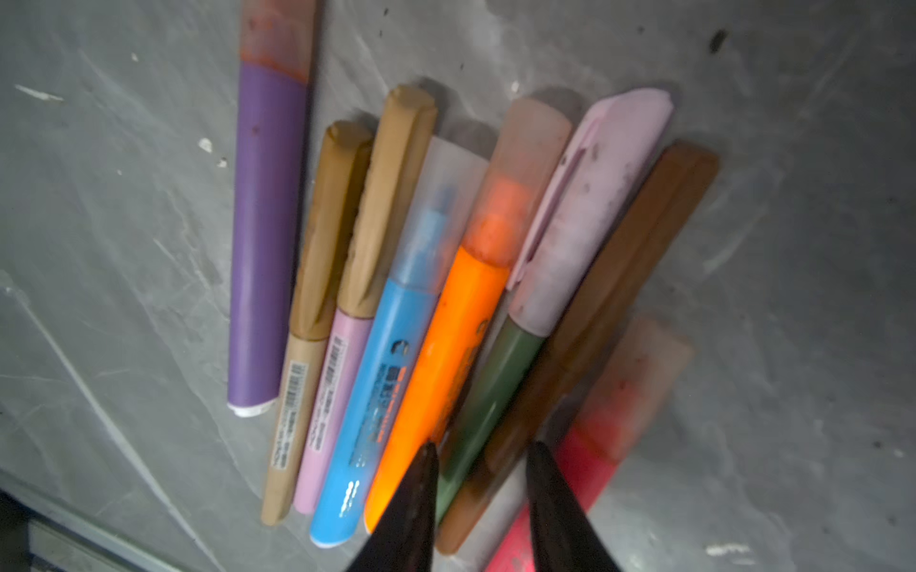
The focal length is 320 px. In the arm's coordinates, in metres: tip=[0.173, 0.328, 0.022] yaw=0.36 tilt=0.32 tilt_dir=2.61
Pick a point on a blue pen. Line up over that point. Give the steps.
Blue pen: at (378, 377)
Where the gripper would land: (475, 454)
Gap right in the image ≈ -0.028 m
Gap up in the image ≈ 0.023 m
Image right, in the arm's axes = (cos(yaw), sin(yaw)) = (cos(0.36), sin(0.36)) = (0.936, 0.352)
Image up, in the arm's axes = (-sin(yaw), cos(yaw)) = (-0.352, 0.936)
Move = gap right × image right + gap up × image up = -0.028 × (0.936, 0.352) + 0.023 × (-0.352, 0.936) = (-0.034, 0.012) m
Target = tip + move = (0.173, 0.328) + (-0.034, 0.012) = (0.139, 0.340) m
Distance to move = √((-0.034)² + 0.012²) = 0.036 m
Lined up to begin with (within 0.02 m)? 0.036 ≥ 0.02, so no
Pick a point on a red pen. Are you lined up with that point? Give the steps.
Red pen: at (585, 470)
Where the gripper would land: (475, 454)
Gap right in the image ≈ 0.031 m
Gap up in the image ≈ -0.001 m
Image right, in the arm's axes = (cos(yaw), sin(yaw)) = (cos(0.36), sin(0.36)) = (0.936, 0.352)
Image up, in the arm's axes = (-sin(yaw), cos(yaw)) = (-0.352, 0.936)
Move = gap right × image right + gap up × image up = 0.031 × (0.936, 0.352) + (-0.001) × (-0.352, 0.936) = (0.029, 0.010) m
Target = tip + move = (0.173, 0.328) + (0.029, 0.010) = (0.202, 0.338) m
Distance to move = √(0.029² + 0.010²) = 0.031 m
Lined up (within 0.02 m)? 0.031 ≥ 0.02, so no
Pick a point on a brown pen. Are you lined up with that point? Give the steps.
Brown pen: at (619, 296)
Where the gripper would land: (475, 454)
Gap right in the image ≈ 0.035 m
Gap up in the image ≈ 0.048 m
Image right, in the arm's axes = (cos(yaw), sin(yaw)) = (cos(0.36), sin(0.36)) = (0.936, 0.352)
Image up, in the arm's axes = (-sin(yaw), cos(yaw)) = (-0.352, 0.936)
Move = gap right × image right + gap up × image up = 0.035 × (0.936, 0.352) + 0.048 × (-0.352, 0.936) = (0.016, 0.057) m
Target = tip + move = (0.173, 0.328) + (0.016, 0.057) = (0.189, 0.385) m
Distance to move = √(0.016² + 0.057²) = 0.059 m
Lined up (within 0.02 m)? 0.059 ≥ 0.02, so no
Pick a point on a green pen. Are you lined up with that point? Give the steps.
Green pen: at (490, 396)
Where the gripper would land: (475, 454)
Gap right in the image ≈ 0.004 m
Gap up in the image ≈ 0.019 m
Image right, in the arm's axes = (cos(yaw), sin(yaw)) = (cos(0.36), sin(0.36)) = (0.936, 0.352)
Image up, in the arm's axes = (-sin(yaw), cos(yaw)) = (-0.352, 0.936)
Move = gap right × image right + gap up × image up = 0.004 × (0.936, 0.352) + 0.019 × (-0.352, 0.936) = (-0.003, 0.019) m
Target = tip + move = (0.173, 0.328) + (-0.003, 0.019) = (0.170, 0.347) m
Distance to move = √((-0.003)² + 0.019²) = 0.019 m
Lined up (within 0.02 m)? 0.019 < 0.02, so yes
